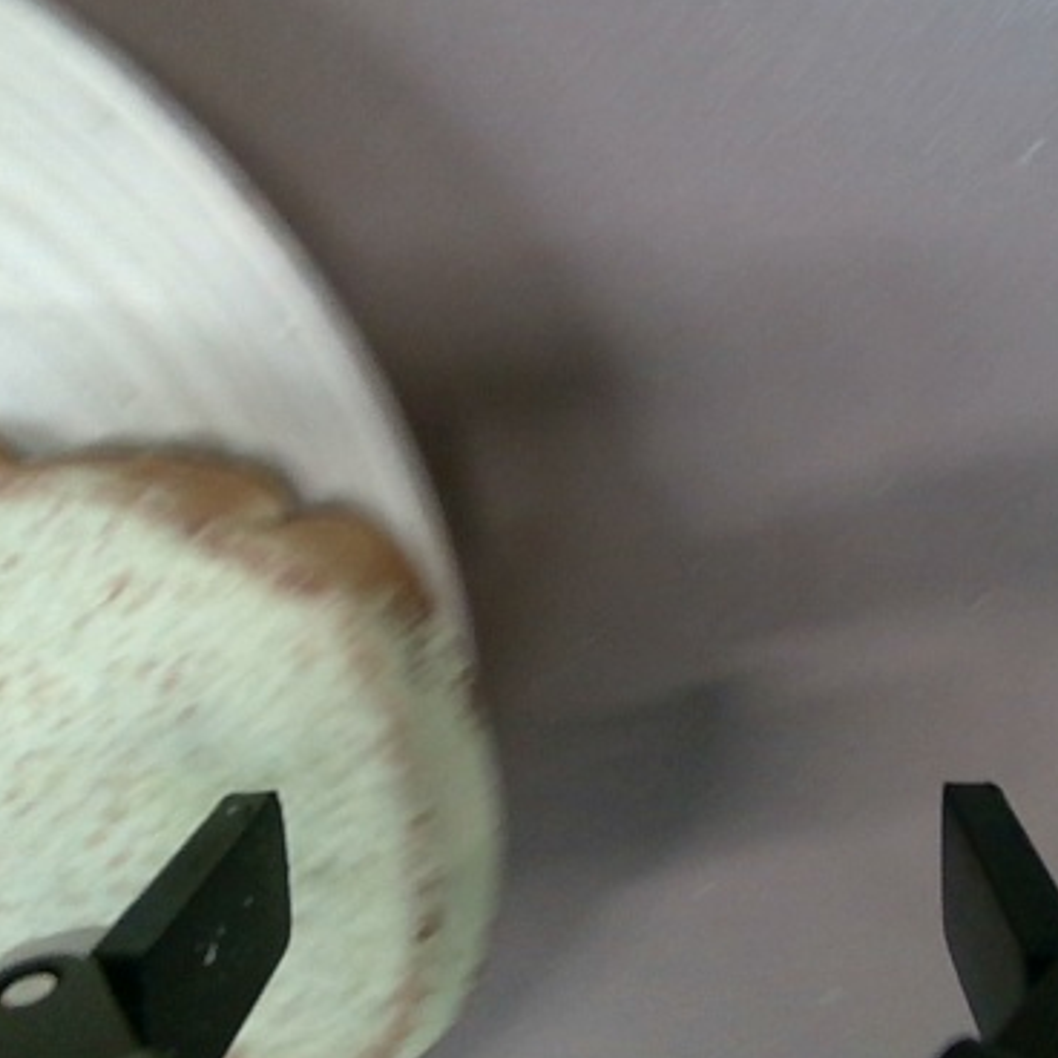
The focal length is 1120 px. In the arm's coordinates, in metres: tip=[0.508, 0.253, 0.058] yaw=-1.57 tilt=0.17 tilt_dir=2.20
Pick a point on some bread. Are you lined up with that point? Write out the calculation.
Bread: pixel (79, 648)
Where the gripper would land: (671, 639)
Gap right in the picture ≈ -0.092 m
Gap up in the picture ≈ 0.015 m
Picture right, in the arm's axes = (cos(yaw), sin(yaw)) = (cos(-1.57), sin(-1.57)) = (0.001, -1.000)
Picture up, in the arm's axes = (-sin(yaw), cos(yaw)) = (1.000, 0.001)
Move = gap right × picture right + gap up × picture up = -0.092 × (0.001, -1.000) + 0.015 × (1.000, 0.001) = (0.015, 0.092) m
New position = tip + move = (0.508, 0.253) + (0.015, 0.092) = (0.523, 0.345) m
Distance to move = √(0.015² + 0.092²) = 0.093 m
Lined up (within 0.02 m)? 0.093 ≥ 0.02, so no
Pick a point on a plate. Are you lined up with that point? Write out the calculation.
Plate: pixel (7, 245)
Where the gripper would land: (671, 639)
Gap right in the picture ≈ -0.109 m
Gap up in the picture ≈ 0.080 m
Picture right, in the arm's axes = (cos(yaw), sin(yaw)) = (cos(-1.57), sin(-1.57)) = (0.001, -1.000)
Picture up, in the arm's axes = (-sin(yaw), cos(yaw)) = (1.000, 0.001)
Move = gap right × picture right + gap up × picture up = -0.109 × (0.001, -1.000) + 0.080 × (1.000, 0.001) = (0.080, 0.109) m
New position = tip + move = (0.508, 0.253) + (0.080, 0.109) = (0.588, 0.362) m
Distance to move = √(0.080² + 0.109²) = 0.135 m
Lined up (within 0.02 m)? 0.135 ≥ 0.02, so no
